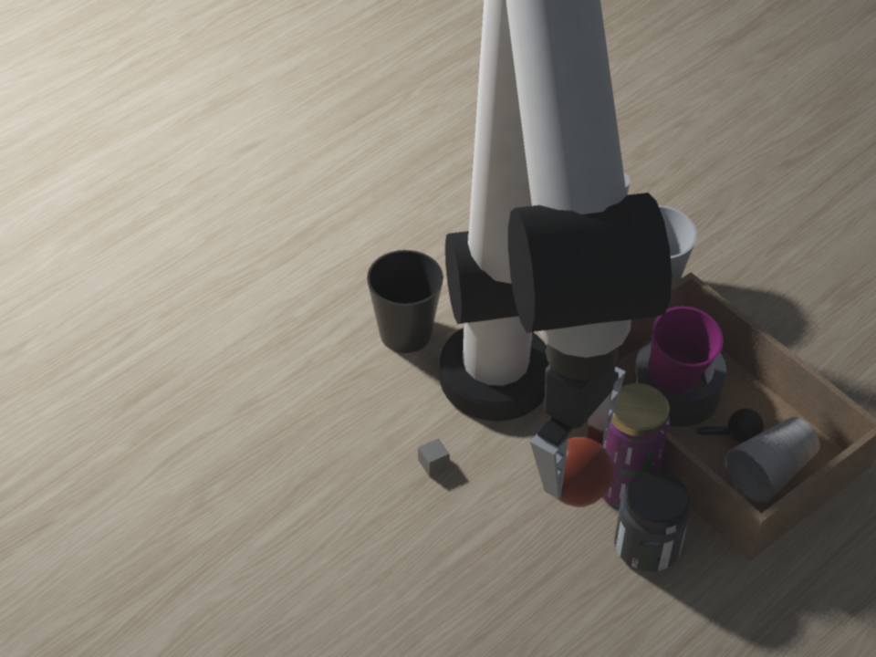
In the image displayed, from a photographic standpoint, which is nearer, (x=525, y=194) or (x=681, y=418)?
(x=525, y=194)

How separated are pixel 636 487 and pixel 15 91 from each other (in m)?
1.09

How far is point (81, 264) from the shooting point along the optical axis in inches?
76.54

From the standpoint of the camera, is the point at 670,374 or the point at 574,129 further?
the point at 670,374

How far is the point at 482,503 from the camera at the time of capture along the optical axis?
1.71 metres

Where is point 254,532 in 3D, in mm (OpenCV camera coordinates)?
(-201, 223, 1682)

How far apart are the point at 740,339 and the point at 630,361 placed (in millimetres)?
132

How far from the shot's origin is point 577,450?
1.40 m

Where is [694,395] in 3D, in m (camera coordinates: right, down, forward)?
(0.292, 0.076, 1.750)

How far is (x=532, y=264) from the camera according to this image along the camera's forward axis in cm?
117.6

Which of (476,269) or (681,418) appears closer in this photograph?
(476,269)

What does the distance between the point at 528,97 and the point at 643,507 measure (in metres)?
0.54

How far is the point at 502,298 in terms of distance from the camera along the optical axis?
1649mm

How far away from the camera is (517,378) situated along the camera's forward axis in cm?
178.0

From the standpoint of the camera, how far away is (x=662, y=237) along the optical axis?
46.89 inches

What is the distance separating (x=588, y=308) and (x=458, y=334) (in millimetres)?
637

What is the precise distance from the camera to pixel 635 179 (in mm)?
2059
